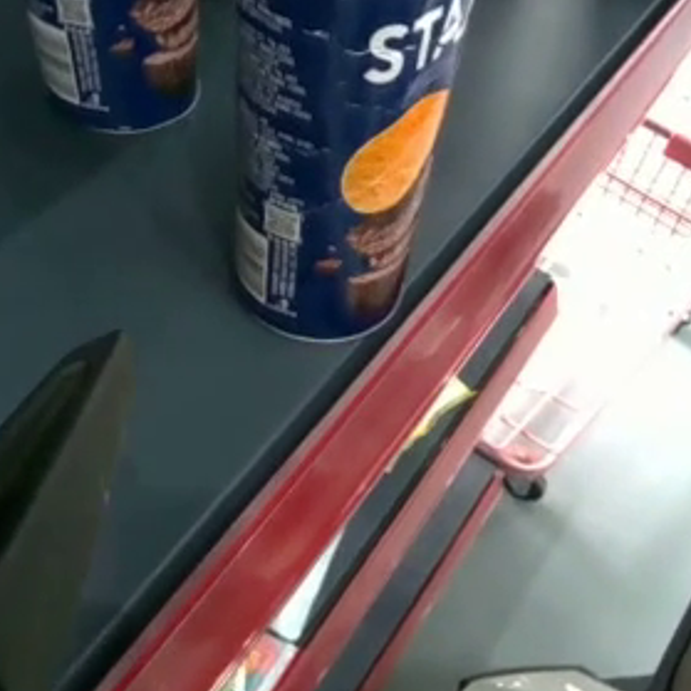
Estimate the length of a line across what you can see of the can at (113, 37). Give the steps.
Real size ≈ 6.7 cm
Edges: (33, 37), (196, 37)
Size in the image = 196 − 33 = 163 px
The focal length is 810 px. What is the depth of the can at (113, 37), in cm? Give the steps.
Distance from the camera = focal length × real size ÷ size in the image = 810 × 6.7 ÷ 163 = 33.3 cm
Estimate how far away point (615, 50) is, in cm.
45.8
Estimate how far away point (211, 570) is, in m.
0.258
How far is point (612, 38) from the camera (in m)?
0.463
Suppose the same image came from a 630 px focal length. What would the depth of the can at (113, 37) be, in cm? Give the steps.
Distance from the camera = focal length × real size ÷ size in the image = 630 × 6.7 ÷ 163 = 25.9 cm
